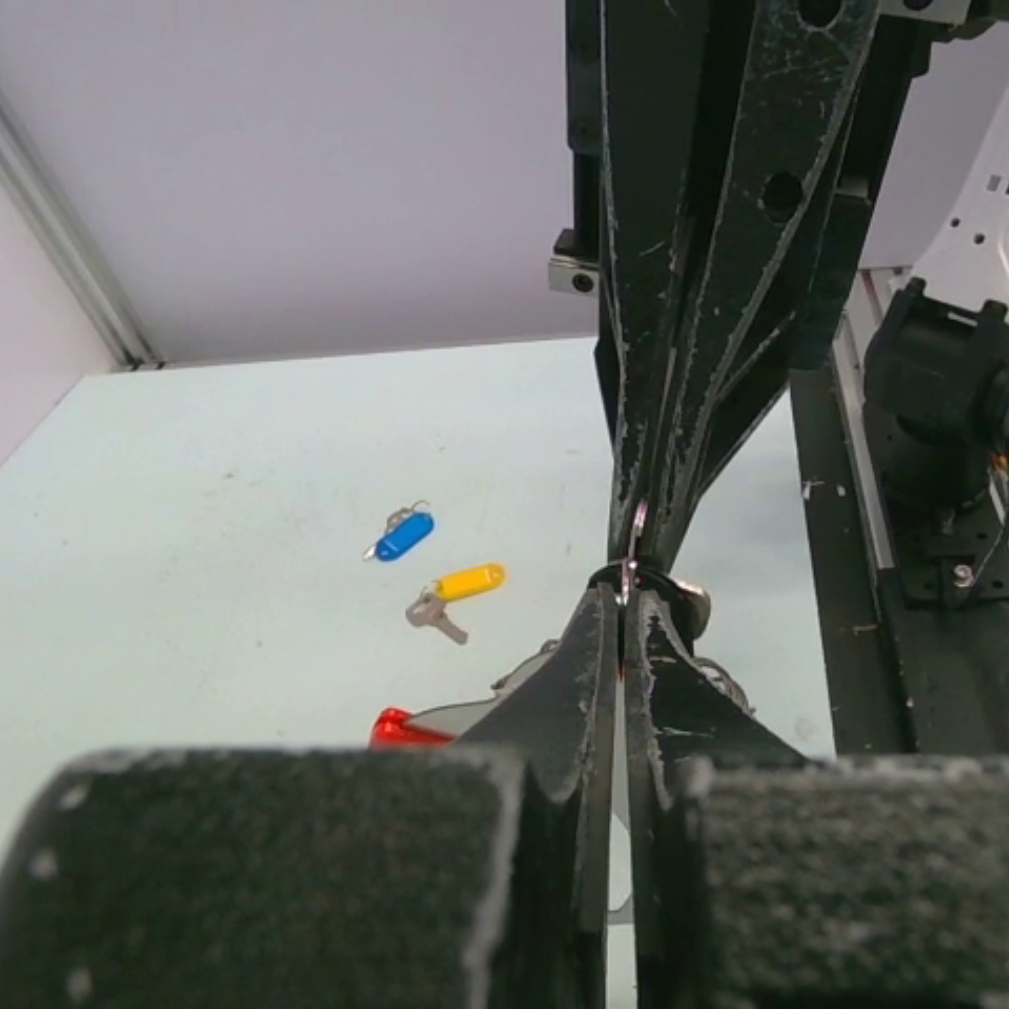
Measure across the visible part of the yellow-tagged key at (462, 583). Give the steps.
Real span ≈ 4.8 cm
Opposite edges: (435, 592), (504, 572)
Span in the image = √((504 - 435)² + (592 - 572)²) = 72 px
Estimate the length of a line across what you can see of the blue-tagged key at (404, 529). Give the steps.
Real span ≈ 5.6 cm
Opposite edges: (367, 561), (427, 511)
Span in the image = √((427 - 367)² + (561 - 511)²) = 78 px
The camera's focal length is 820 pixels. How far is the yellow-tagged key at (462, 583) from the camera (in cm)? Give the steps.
Distance from the camera = focal length · real span / span in the image = 820 · 4.8 / 72 = 54.7 cm
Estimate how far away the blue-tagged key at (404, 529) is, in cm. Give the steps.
Distance from the camera = focal length · real span / span in the image = 820 · 5.6 / 78 = 58.9 cm
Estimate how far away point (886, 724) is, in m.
0.457
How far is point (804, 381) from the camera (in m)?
0.690
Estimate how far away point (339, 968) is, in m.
0.030
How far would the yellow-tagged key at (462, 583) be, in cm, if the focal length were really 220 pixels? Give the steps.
Distance from the camera = focal length · real span / span in the image = 220 · 4.8 / 72 = 14.7 cm
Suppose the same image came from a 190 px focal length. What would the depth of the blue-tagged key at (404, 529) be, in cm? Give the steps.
Distance from the camera = focal length · real span / span in the image = 190 · 5.6 / 78 = 13.6 cm
